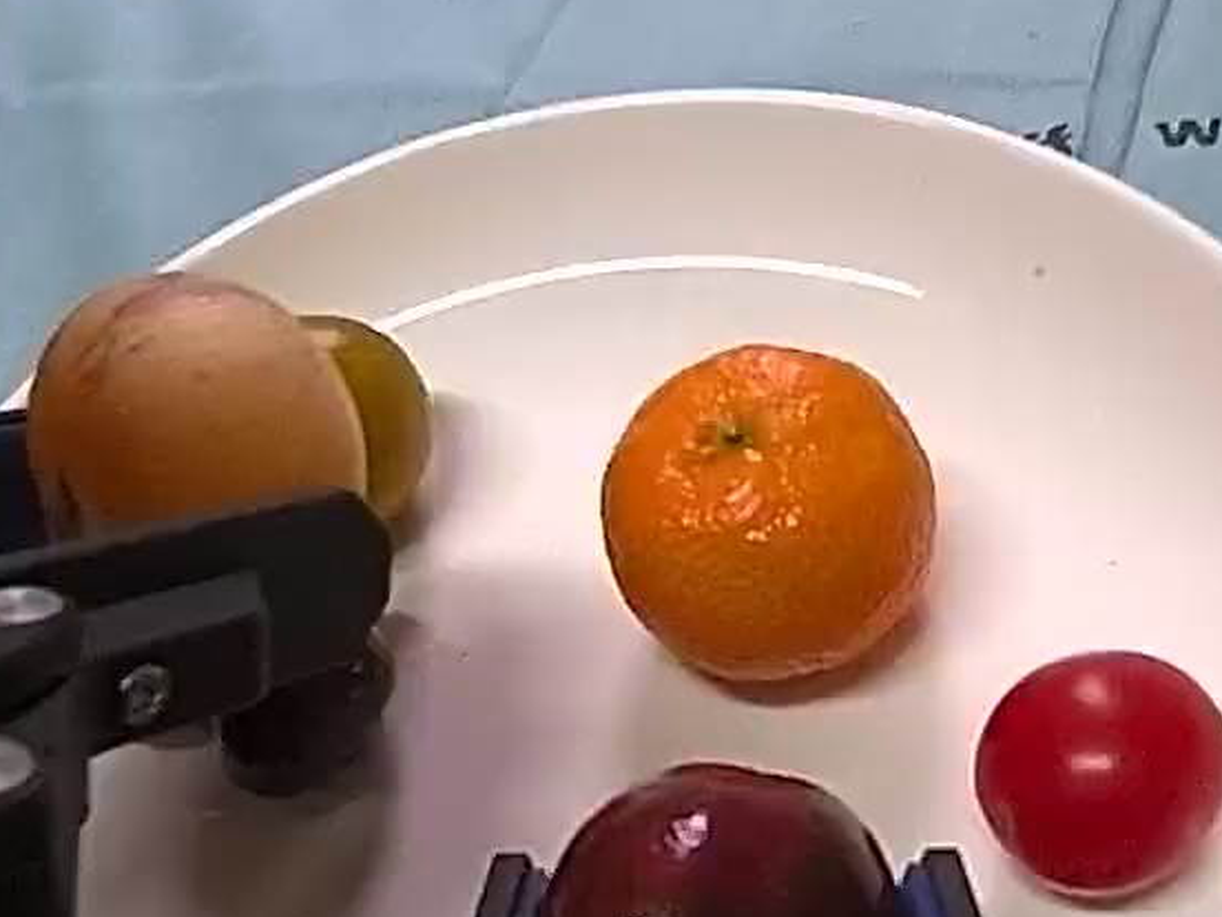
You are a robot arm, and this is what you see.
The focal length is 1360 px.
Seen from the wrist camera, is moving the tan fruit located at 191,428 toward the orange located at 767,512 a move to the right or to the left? Right
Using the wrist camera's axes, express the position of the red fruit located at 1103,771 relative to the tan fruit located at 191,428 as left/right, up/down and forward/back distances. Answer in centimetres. 10.6 cm to the right; 4.0 cm down; 0.7 cm forward
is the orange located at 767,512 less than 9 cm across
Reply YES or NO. YES
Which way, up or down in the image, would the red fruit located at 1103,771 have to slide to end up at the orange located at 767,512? Up
